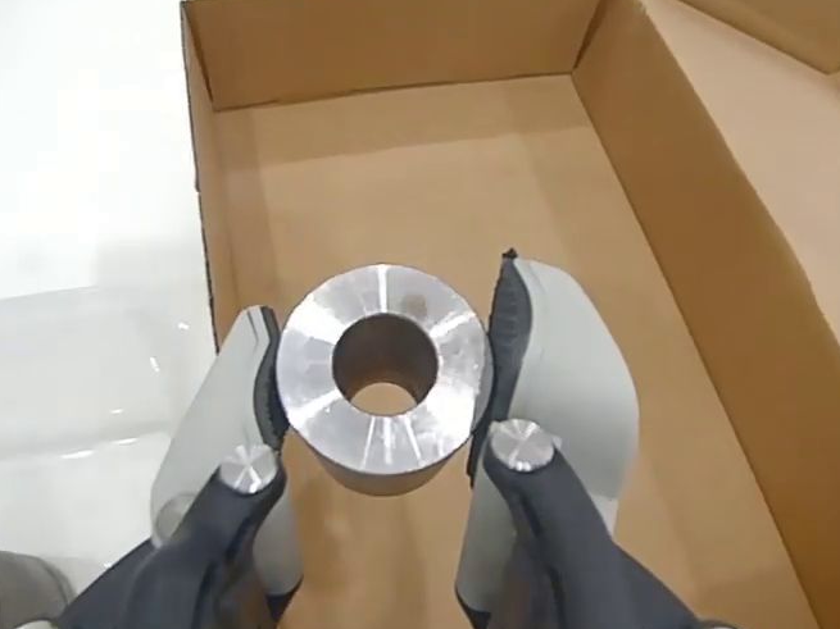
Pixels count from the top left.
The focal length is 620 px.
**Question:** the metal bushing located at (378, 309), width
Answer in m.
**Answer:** 0.039

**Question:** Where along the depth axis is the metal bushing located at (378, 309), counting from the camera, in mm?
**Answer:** 115

